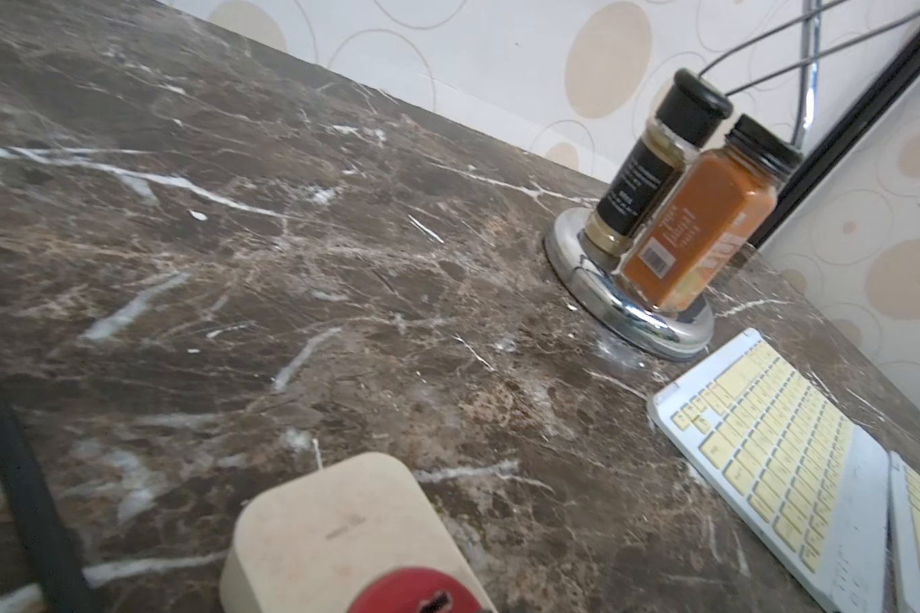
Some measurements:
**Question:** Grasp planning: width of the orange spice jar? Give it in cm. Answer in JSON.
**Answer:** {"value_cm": 5.1}

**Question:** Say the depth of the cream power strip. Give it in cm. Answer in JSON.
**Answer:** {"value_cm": 10.7}

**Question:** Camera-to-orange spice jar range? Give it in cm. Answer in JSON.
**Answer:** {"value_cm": 25.9}

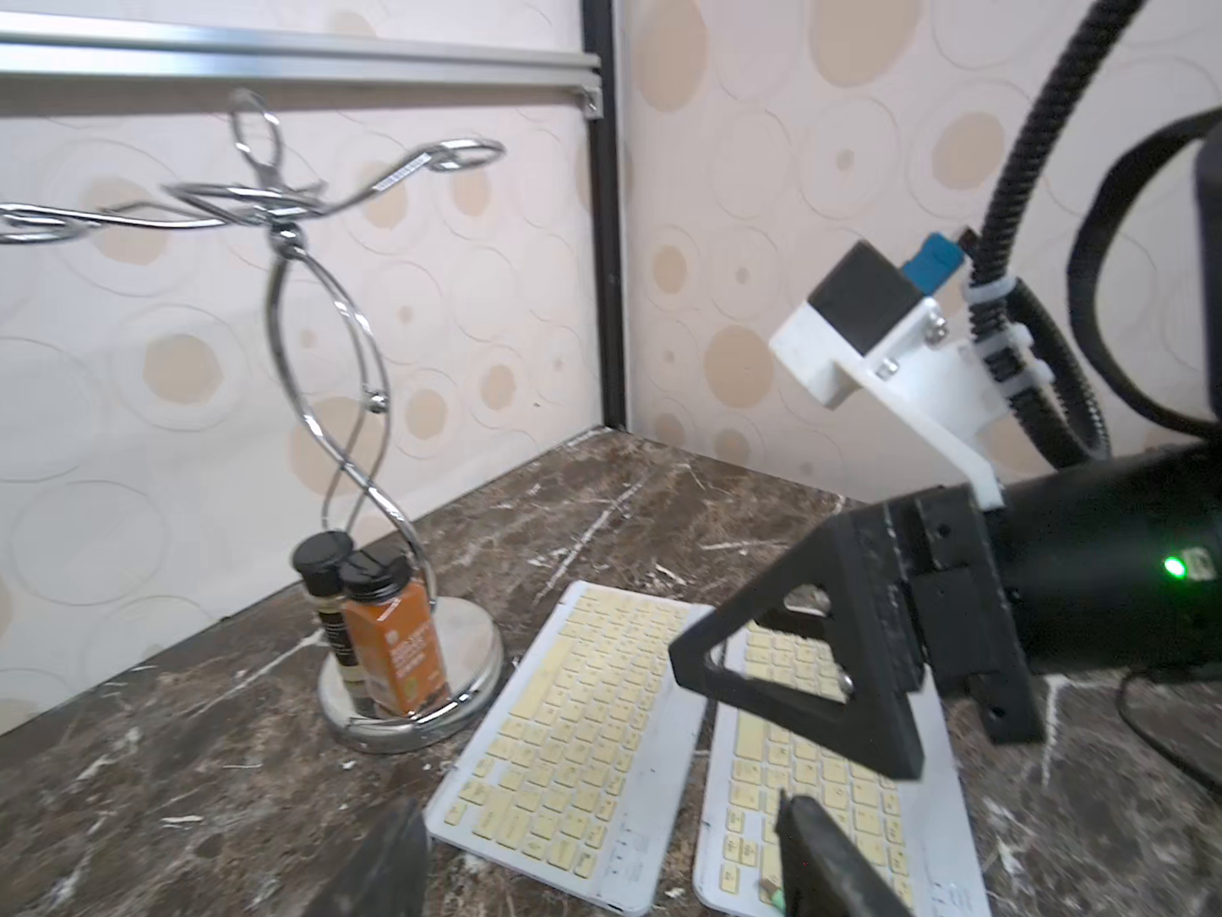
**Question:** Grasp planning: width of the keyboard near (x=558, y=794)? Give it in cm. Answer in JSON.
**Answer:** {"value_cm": 14.8}

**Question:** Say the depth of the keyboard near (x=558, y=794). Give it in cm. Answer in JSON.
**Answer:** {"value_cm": 36.1}

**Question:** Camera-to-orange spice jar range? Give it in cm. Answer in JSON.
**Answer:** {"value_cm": 36.3}

